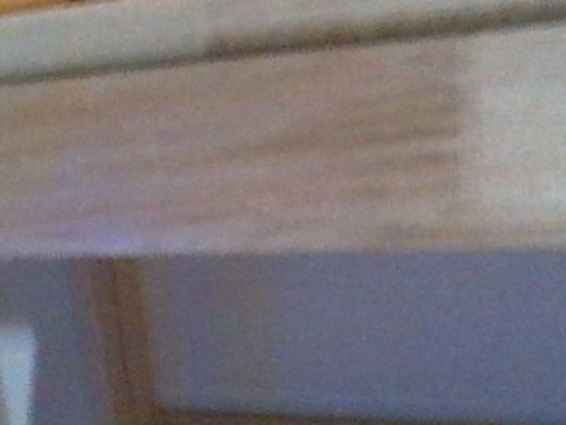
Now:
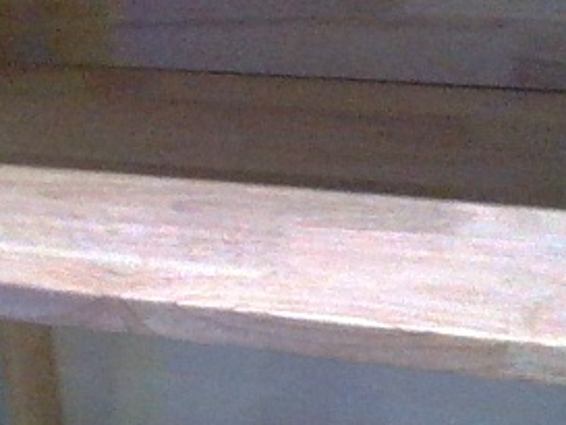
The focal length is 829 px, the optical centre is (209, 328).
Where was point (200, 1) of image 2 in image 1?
out of view
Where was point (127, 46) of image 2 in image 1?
out of view
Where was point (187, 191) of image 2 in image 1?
out of view
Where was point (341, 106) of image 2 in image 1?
out of view
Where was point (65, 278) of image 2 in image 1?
out of view
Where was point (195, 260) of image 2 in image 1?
out of view
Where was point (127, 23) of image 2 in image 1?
out of view
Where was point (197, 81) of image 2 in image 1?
out of view
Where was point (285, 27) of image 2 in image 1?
out of view
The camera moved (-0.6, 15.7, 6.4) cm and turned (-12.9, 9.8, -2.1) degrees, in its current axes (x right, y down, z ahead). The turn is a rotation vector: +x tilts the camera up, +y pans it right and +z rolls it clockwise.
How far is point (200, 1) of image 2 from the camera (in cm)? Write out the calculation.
Match in image 1: out of view, so can't triangulate
Depth ≈ 51.8 cm
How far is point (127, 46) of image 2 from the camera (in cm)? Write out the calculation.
Match in image 1: out of view, so can't triangulate
Depth ≈ 54.1 cm
